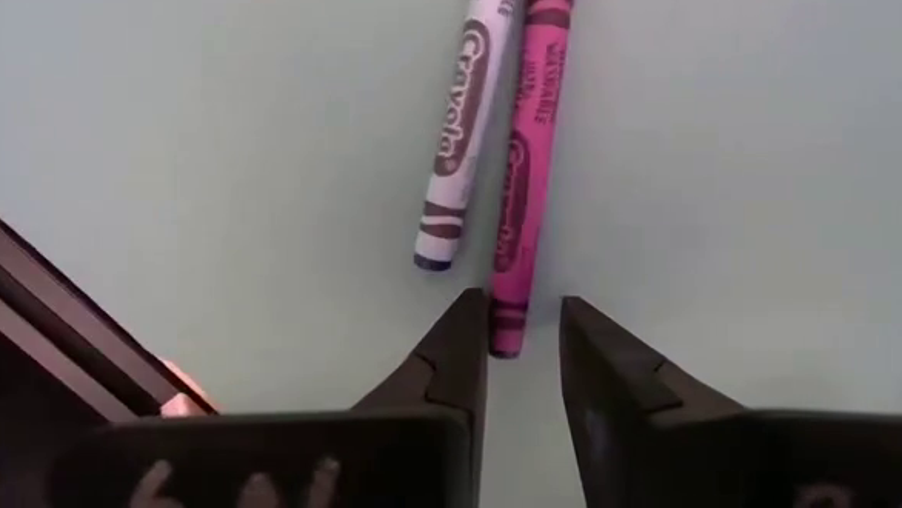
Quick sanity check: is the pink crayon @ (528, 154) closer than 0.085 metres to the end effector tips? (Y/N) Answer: Y.
